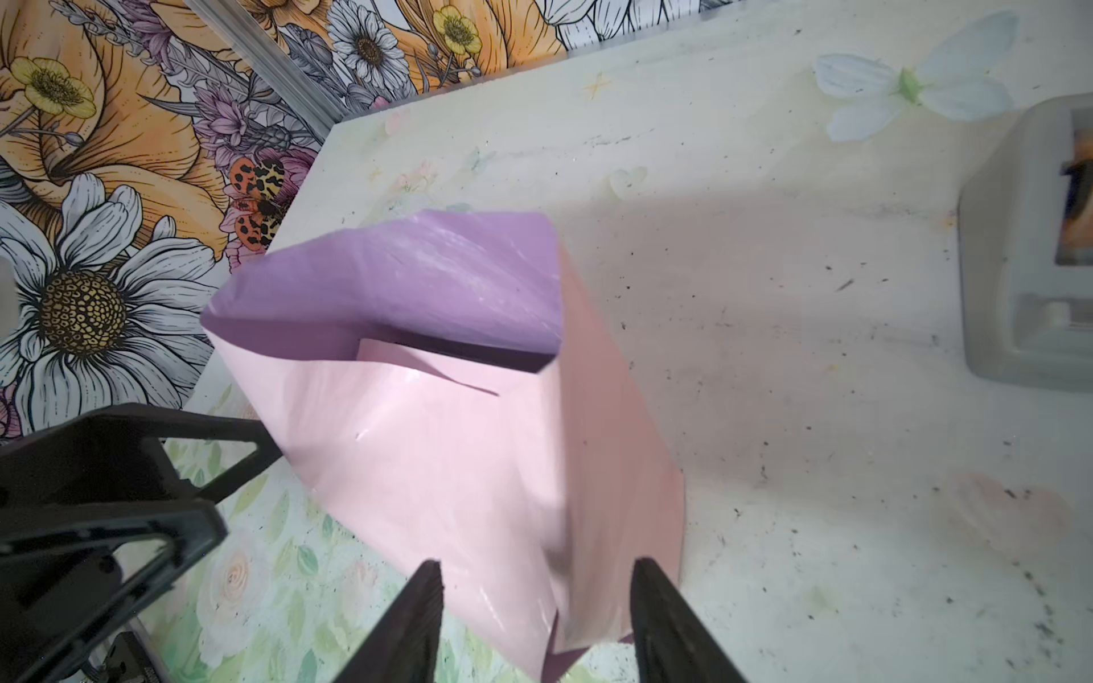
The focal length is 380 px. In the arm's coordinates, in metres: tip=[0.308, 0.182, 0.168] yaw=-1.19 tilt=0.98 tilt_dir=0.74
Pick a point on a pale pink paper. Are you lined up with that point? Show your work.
Pale pink paper: pixel (423, 423)
Where the gripper would land if lowered straight down: (657, 562)
Error right in the picture ≈ -0.039 m
Error up in the picture ≈ 0.042 m
Picture right, in the arm's axes = (cos(yaw), sin(yaw)) = (cos(-1.19), sin(-1.19)) = (0.372, -0.928)
Picture up, in the arm's axes = (-sin(yaw), cos(yaw)) = (0.928, 0.372)
Move = error right · picture right + error up · picture up = -0.039 · (0.372, -0.928) + 0.042 · (0.928, 0.372) = (0.024, 0.052) m
Goal = tip + move = (0.308, 0.182) + (0.024, 0.052) = (0.332, 0.234) m
Distance to move = √(0.024² + 0.052²) = 0.057 m
Lined up (within 0.02 m)? 0.057 ≥ 0.02, so no
